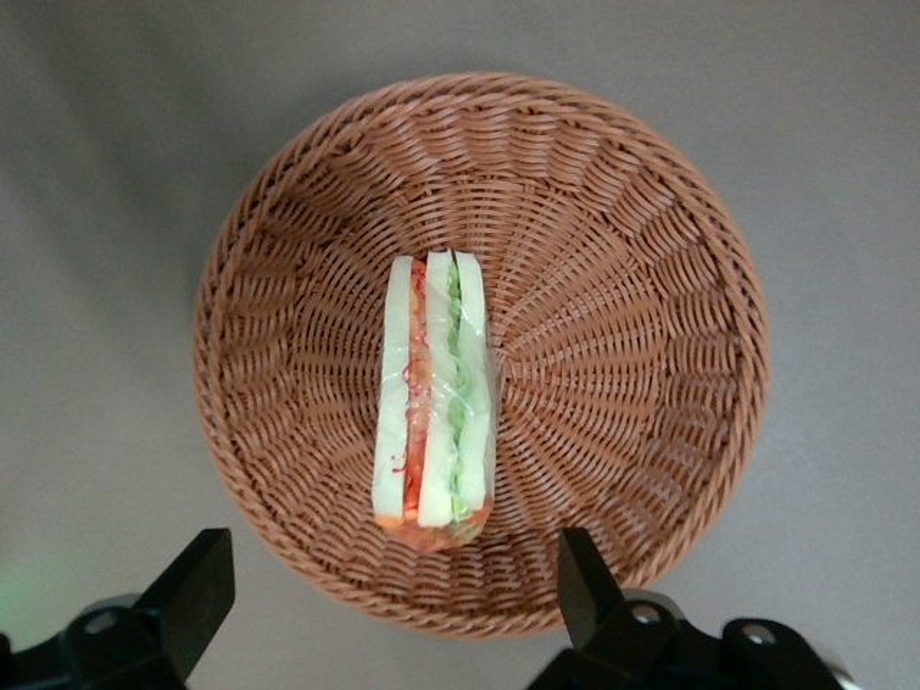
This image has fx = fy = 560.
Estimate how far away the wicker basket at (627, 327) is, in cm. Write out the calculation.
True size ~ 28.9 cm
Opposite edges: (219, 472), (737, 231)
Apparent size = sqrt((737 - 219)**2 + (472 - 231)**2) = 571 px
Depth = focal length * true size / apparent size = 560 * 28.9 / 571 = 28.3 cm
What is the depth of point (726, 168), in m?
0.305
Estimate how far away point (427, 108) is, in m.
0.258
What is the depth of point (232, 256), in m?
0.273
